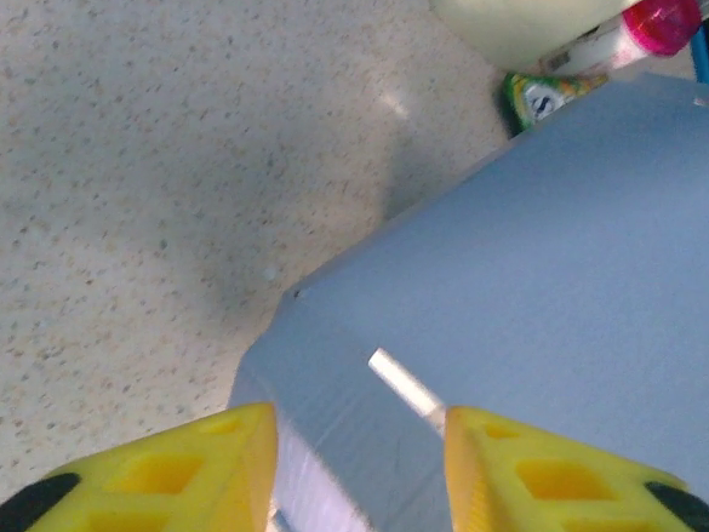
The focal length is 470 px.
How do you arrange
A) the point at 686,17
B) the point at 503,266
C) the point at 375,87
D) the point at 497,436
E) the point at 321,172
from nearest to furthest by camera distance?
1. the point at 497,436
2. the point at 503,266
3. the point at 321,172
4. the point at 375,87
5. the point at 686,17

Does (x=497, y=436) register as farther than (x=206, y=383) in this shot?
No

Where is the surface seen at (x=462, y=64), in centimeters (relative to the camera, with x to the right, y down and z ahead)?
(9.5, -17.7, 41.1)

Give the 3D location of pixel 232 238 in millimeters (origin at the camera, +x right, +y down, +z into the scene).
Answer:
(-73, -17, 281)

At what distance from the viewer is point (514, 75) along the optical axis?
422mm

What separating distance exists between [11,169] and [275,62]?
0.170 metres

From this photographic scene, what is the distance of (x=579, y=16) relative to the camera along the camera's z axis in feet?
1.200

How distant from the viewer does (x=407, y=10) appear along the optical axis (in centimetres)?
38.7

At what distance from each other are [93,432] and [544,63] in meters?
0.486

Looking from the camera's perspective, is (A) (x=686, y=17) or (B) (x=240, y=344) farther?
(A) (x=686, y=17)

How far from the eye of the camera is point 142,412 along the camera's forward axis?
242 mm

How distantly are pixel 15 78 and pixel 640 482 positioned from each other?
30.0 centimetres

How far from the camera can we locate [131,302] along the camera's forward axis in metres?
0.248

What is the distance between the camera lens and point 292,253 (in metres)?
0.300

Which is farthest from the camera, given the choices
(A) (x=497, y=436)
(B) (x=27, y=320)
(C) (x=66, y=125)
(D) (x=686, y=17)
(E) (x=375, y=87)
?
(D) (x=686, y=17)

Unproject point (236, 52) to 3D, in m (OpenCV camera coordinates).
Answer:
(-0.076, -0.138, 0.302)

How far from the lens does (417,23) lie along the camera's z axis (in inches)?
15.39

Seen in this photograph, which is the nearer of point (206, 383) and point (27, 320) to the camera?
point (27, 320)

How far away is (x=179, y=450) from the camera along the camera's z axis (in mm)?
72

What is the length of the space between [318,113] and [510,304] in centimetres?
21.2

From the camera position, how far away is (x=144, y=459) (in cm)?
7.0

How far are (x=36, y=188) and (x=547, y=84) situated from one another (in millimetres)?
408

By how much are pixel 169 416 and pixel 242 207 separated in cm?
12.5
